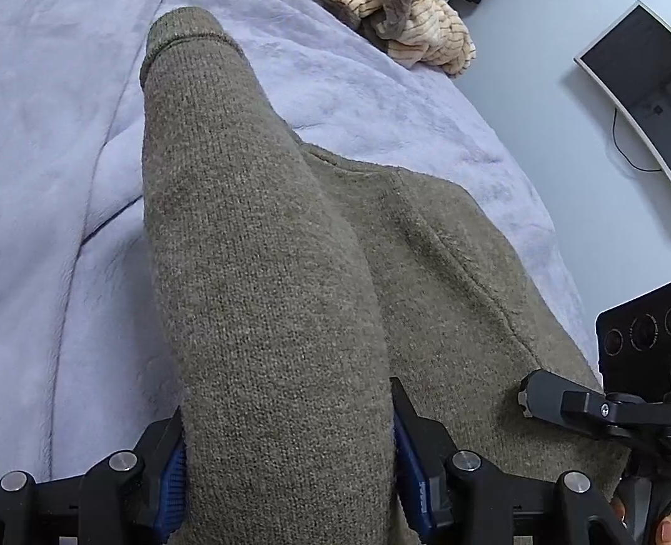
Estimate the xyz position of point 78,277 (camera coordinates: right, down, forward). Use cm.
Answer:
(-14.1, 0.2, 17.9)

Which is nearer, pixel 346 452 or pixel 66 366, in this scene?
pixel 346 452

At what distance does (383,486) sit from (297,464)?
21 millimetres

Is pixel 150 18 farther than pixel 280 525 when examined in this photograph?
Yes

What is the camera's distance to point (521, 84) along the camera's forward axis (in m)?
1.367

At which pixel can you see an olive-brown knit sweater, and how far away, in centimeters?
(266, 259), 9.0 centimeters

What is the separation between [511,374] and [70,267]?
22.1 centimetres

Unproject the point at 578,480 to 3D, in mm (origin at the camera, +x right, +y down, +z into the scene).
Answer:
(54, 44, 63)

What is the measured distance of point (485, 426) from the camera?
0.417 feet

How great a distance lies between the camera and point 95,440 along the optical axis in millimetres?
141

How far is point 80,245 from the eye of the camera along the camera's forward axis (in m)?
0.189

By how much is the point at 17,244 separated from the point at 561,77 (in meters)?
1.703

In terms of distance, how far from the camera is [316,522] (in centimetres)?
6.7

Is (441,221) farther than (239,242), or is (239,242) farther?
(441,221)

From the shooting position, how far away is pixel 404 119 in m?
0.489

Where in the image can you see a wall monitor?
[666,109]

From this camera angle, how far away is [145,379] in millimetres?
171

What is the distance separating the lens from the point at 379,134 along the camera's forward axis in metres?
0.441

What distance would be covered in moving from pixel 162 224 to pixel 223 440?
60 mm
